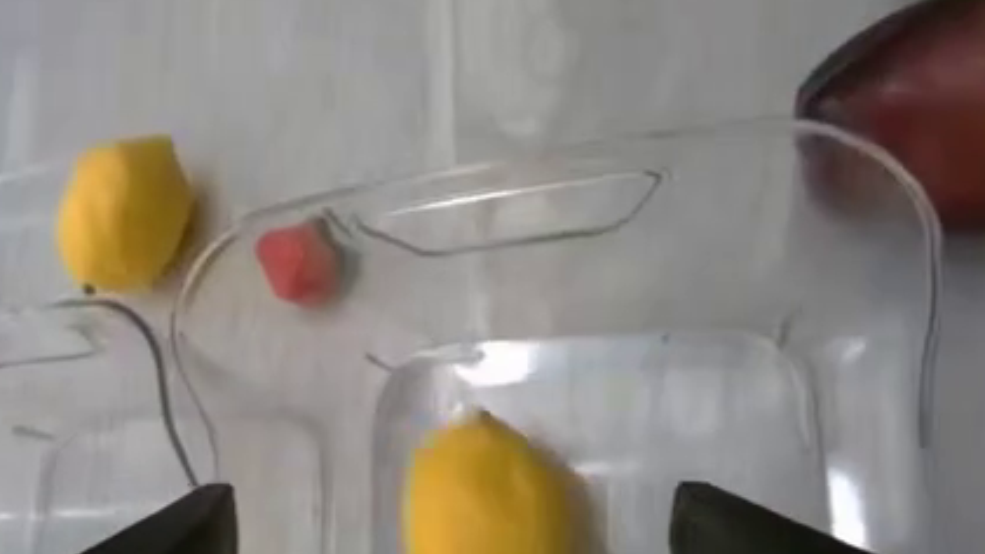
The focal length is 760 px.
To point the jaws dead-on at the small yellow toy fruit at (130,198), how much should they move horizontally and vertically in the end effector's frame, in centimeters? left by 11.3 centimeters / up by 2.4 centimeters
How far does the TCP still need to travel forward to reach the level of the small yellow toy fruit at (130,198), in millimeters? 214 millimeters
